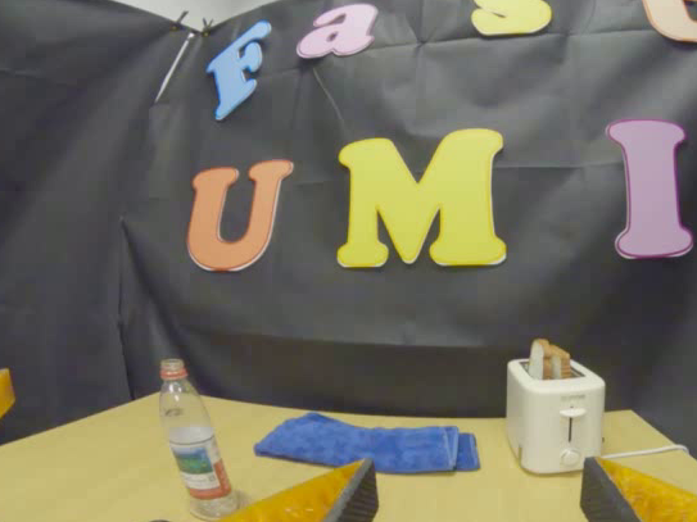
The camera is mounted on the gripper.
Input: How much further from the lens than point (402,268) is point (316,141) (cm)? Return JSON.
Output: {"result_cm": 13.1}
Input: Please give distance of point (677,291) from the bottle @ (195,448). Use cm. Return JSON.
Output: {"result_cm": 84.8}
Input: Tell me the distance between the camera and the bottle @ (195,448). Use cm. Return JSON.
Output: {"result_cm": 42.7}
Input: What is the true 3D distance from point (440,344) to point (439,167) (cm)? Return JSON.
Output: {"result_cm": 41.7}
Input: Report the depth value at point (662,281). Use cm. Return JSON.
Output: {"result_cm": 63.5}
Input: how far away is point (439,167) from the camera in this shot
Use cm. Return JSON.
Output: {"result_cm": 85.6}
